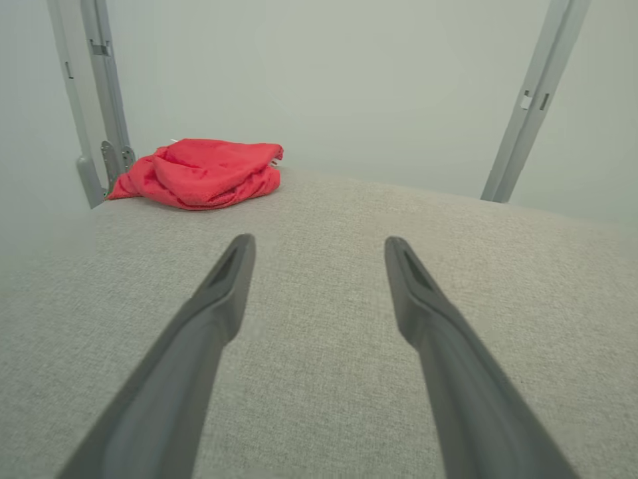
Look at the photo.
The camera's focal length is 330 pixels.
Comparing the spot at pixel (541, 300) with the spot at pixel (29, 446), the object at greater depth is the spot at pixel (541, 300).
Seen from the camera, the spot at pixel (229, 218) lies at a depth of 36.6 cm.
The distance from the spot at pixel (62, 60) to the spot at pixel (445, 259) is 87.9 cm.
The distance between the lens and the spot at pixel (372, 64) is 69.5 cm.
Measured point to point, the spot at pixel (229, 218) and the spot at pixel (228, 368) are 18.9 cm apart.
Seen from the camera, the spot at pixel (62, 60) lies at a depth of 66.5 cm.
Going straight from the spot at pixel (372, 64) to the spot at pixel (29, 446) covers 77.6 cm.
